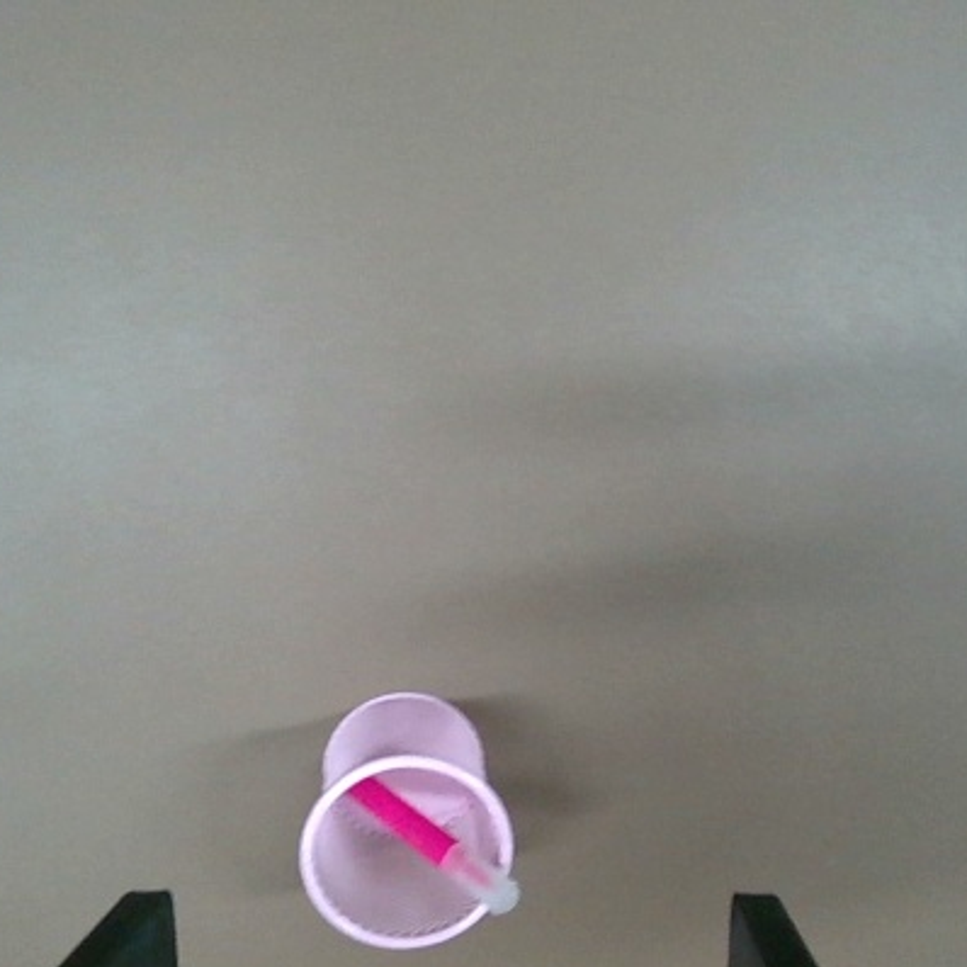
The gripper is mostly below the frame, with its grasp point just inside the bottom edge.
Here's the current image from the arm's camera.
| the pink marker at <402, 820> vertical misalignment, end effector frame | down by 7 centimetres |
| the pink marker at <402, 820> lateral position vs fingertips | left by 4 centimetres |
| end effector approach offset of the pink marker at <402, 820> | 27 centimetres |
